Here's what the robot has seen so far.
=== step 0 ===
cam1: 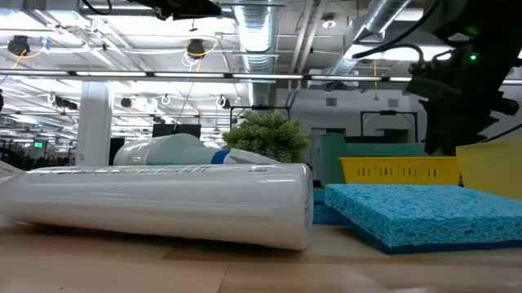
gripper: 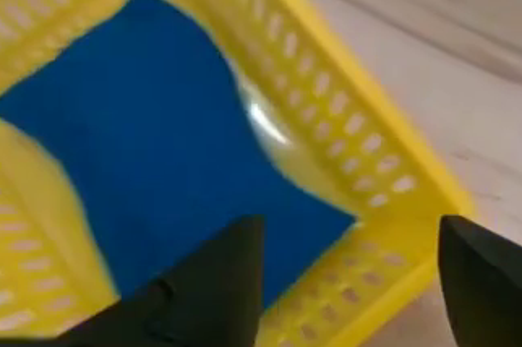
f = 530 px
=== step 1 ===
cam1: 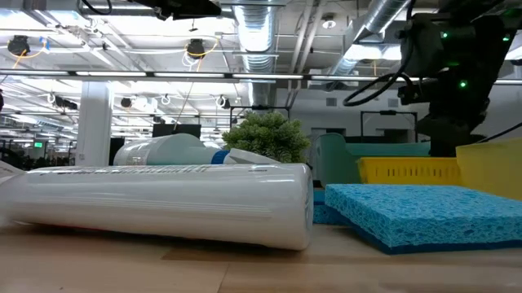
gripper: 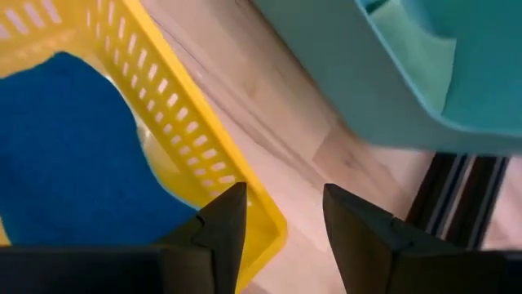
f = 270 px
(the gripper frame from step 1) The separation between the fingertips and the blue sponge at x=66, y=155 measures 4 inches.
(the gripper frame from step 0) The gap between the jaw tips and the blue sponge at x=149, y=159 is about 3 inches.
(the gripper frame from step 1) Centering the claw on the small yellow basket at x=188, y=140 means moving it 2 inches left and 1 inch up.
